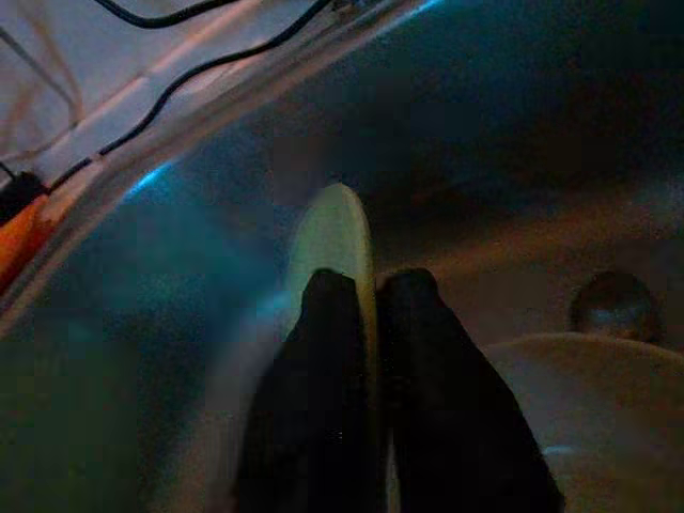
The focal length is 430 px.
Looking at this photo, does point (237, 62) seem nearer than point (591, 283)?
No

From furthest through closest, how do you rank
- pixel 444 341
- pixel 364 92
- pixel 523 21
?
pixel 364 92, pixel 523 21, pixel 444 341

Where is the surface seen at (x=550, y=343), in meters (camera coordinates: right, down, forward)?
(0.095, 0.042, 0.194)

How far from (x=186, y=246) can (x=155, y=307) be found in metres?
0.053

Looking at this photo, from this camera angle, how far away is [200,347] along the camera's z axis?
1.171 ft

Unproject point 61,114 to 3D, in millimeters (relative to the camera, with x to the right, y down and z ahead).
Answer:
(-287, -138, 430)

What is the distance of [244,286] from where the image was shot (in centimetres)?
36.9

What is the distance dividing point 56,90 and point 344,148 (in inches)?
12.44

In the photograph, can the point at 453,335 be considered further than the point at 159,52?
No

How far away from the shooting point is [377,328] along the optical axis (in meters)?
0.084

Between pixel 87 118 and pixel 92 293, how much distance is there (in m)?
0.218

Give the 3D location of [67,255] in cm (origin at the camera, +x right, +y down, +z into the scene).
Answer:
(-19.9, 0.4, 30.5)

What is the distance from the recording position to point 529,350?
0.652 ft

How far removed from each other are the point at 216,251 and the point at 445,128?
0.202 meters

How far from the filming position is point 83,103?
0.417 metres

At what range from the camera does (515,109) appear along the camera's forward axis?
0.840 ft

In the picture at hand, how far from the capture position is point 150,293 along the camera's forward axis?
1.089 ft

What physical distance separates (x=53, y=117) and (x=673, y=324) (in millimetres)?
549

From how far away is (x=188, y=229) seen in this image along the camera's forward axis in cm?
33.7

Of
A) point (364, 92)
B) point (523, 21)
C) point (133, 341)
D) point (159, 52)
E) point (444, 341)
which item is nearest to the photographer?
point (444, 341)

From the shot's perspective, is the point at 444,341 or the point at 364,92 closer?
the point at 444,341

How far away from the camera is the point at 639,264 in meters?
0.263

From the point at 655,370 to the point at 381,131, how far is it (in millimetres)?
197
